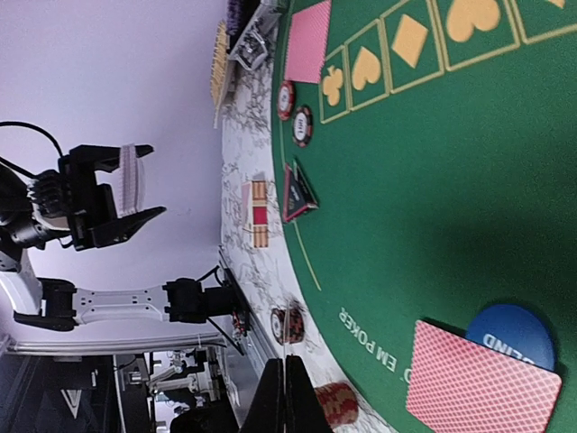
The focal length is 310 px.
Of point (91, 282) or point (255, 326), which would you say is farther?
point (91, 282)

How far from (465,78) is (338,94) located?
119mm

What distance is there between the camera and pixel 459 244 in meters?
0.130

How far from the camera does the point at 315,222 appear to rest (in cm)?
27.7

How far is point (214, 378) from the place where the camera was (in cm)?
131.4

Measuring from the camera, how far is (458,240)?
5.15 inches

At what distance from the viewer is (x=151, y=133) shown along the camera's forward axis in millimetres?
702

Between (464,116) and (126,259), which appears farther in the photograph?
(126,259)

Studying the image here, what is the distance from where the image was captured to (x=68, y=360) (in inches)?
32.20

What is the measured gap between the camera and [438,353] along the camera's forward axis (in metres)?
0.137

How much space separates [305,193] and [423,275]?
150mm

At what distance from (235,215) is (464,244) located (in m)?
0.514

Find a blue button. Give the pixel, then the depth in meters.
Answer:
[509, 336], 0.099 meters

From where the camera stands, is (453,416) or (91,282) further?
(91,282)

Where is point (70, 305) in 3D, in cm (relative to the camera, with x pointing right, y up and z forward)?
(-39.8, -17.3, 47.8)

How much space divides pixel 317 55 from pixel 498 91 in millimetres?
183

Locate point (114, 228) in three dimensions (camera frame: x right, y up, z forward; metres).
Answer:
(-0.163, -0.014, 0.274)

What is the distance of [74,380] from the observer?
79.5 cm
